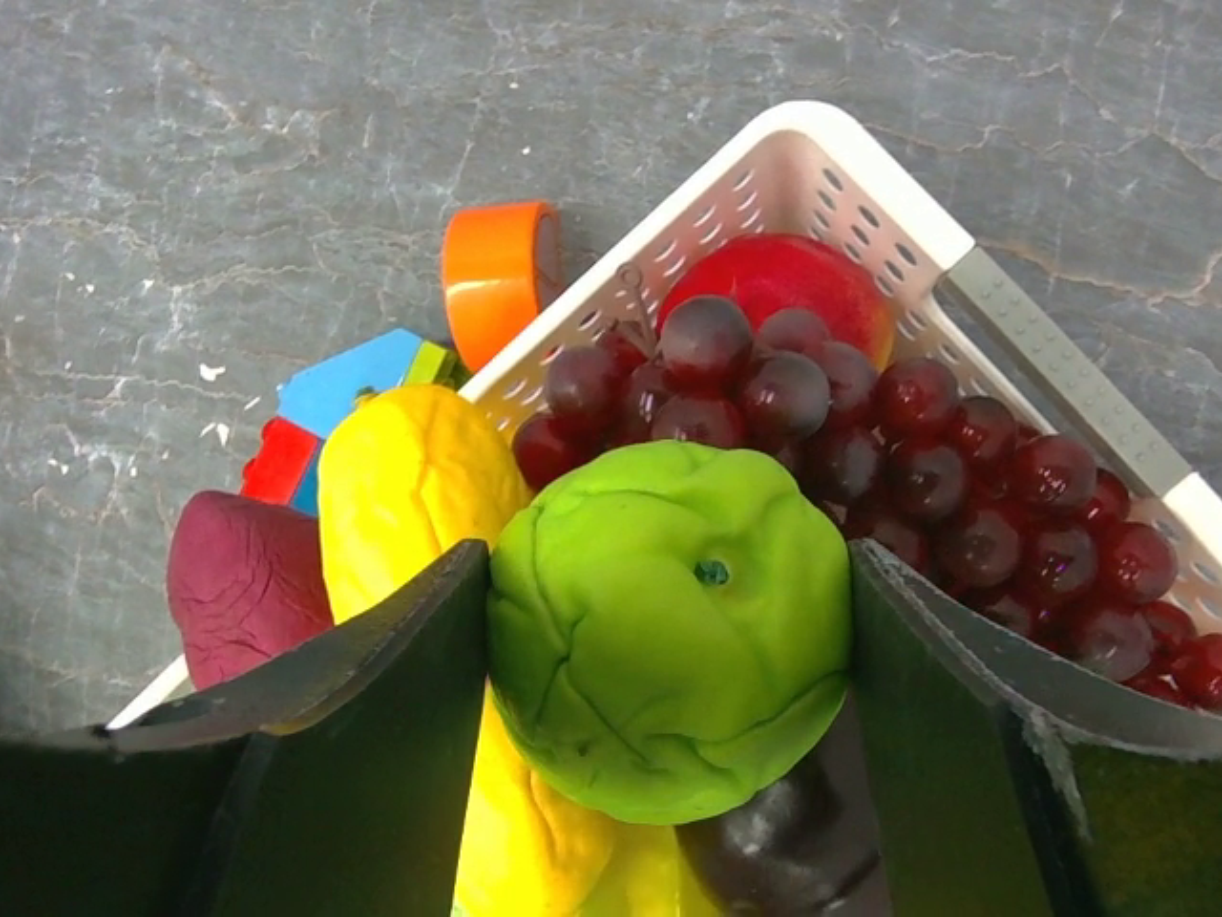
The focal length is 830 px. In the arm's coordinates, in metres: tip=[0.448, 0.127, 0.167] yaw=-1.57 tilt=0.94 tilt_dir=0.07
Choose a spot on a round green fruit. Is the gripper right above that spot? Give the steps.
Round green fruit: at (669, 602)
Where the gripper would land: (670, 554)
Error right in the image ≈ 0.003 m
Error up in the image ≈ -0.006 m
Image right, in the arm's axes = (cos(yaw), sin(yaw)) = (cos(-1.57), sin(-1.57)) = (0.001, -1.000)
Image up, in the arm's axes = (-sin(yaw), cos(yaw)) = (1.000, 0.001)
Move = error right * image right + error up * image up = 0.003 * (0.001, -1.000) + (-0.006) * (1.000, 0.001) = (-0.006, -0.003) m
Goal = tip + move = (0.448, 0.127) + (-0.006, -0.003) = (0.442, 0.124) m
Distance to move = sqrt((-0.006)^2 + (-0.003)^2) = 0.007 m
Lined up (within 0.02 m)? 0.007 < 0.02, so yes
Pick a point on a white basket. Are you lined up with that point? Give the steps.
White basket: at (804, 176)
Where the gripper would land: (670, 554)
Error right in the image ≈ 0.029 m
Error up in the image ≈ 0.104 m
Image right, in the arm's axes = (cos(yaw), sin(yaw)) = (cos(-1.57), sin(-1.57)) = (0.001, -1.000)
Image up, in the arm's axes = (-sin(yaw), cos(yaw)) = (1.000, 0.001)
Move = error right * image right + error up * image up = 0.029 * (0.001, -1.000) + 0.104 * (1.000, 0.001) = (0.104, -0.029) m
Goal = tip + move = (0.448, 0.127) + (0.104, -0.029) = (0.552, 0.098) m
Distance to move = sqrt(0.104^2 + (-0.029)^2) = 0.108 m
Lined up (within 0.02 m)? 0.108 >= 0.02, so no
